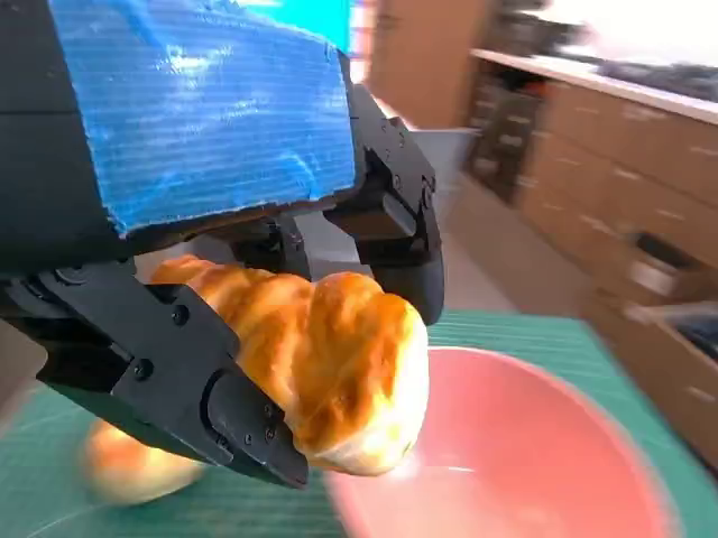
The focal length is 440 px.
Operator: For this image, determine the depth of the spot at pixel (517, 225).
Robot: Roughly 246.2 cm
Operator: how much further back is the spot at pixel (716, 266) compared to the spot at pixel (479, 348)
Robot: Roughly 92.9 cm
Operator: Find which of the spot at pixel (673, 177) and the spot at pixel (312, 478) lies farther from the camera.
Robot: The spot at pixel (673, 177)
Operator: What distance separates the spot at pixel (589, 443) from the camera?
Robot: Roughly 29.0 cm
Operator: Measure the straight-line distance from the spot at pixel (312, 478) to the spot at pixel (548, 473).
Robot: Roughly 17.0 cm
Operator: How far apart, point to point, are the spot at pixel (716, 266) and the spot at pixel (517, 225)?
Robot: Roughly 110.2 cm
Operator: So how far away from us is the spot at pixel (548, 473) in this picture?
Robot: Roughly 30.6 cm
